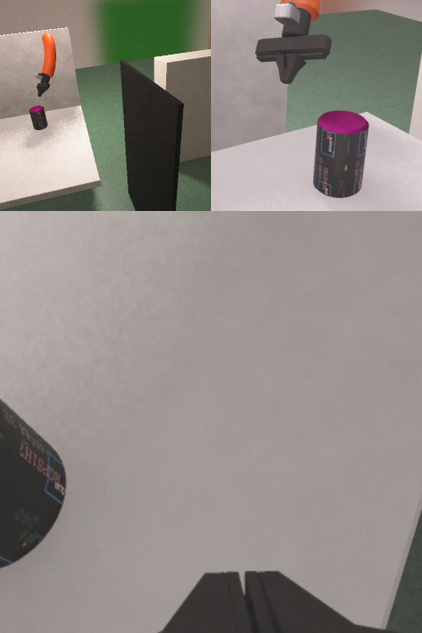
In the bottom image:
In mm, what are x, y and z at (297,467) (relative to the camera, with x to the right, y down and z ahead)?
(41, 21, 226)

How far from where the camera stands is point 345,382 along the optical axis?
24.3 cm

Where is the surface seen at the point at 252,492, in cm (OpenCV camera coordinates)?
(1.9, 3.3, 22.4)

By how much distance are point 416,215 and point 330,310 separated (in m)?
0.088

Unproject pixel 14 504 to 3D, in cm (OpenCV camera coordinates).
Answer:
(-8.4, 3.5, 20.2)

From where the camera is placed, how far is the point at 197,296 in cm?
29.3

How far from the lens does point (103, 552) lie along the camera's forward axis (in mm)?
223

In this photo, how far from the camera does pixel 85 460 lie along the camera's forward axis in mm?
250

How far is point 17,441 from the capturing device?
7.95 inches

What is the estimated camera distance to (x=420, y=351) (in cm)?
24.4

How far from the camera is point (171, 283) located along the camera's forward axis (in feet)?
0.996

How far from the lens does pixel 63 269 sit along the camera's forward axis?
0.332 m

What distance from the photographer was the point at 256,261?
298mm
